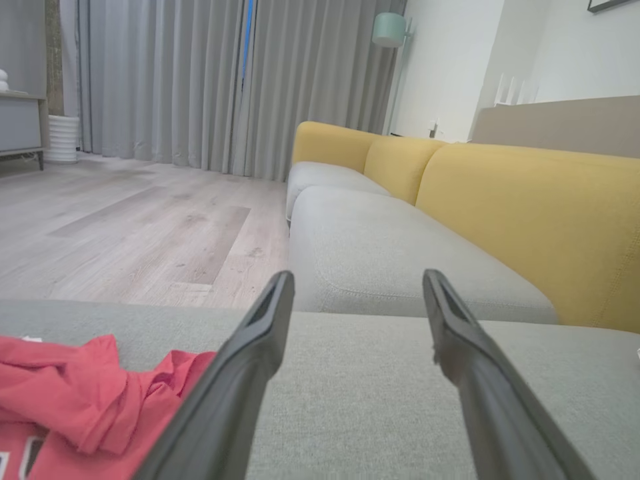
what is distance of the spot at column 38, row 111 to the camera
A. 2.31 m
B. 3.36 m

A. 2.31 m

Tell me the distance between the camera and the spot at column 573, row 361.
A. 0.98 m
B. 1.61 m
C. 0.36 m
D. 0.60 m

C. 0.36 m

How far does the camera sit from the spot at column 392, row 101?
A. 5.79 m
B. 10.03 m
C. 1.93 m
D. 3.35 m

D. 3.35 m

